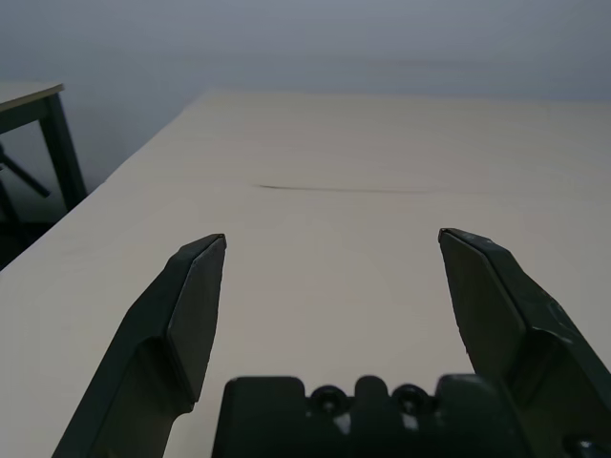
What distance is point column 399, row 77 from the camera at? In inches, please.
Roughly 36 in

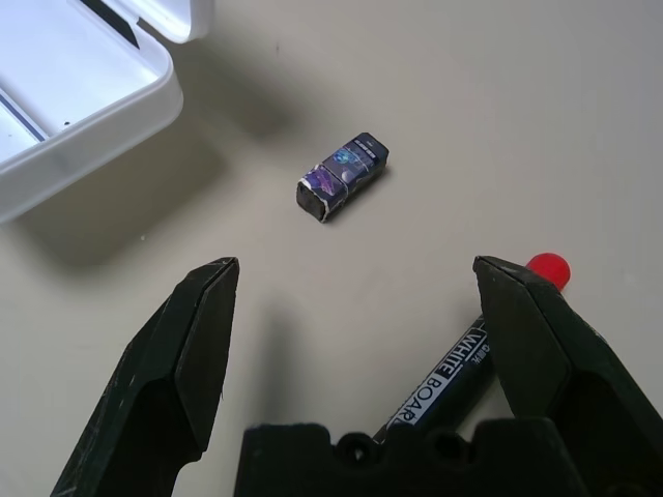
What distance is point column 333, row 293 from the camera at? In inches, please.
Roughly 6 in

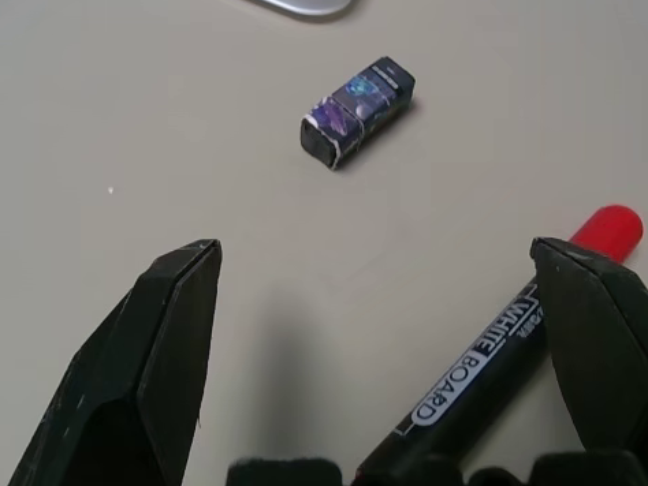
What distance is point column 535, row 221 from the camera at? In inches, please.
Roughly 7 in

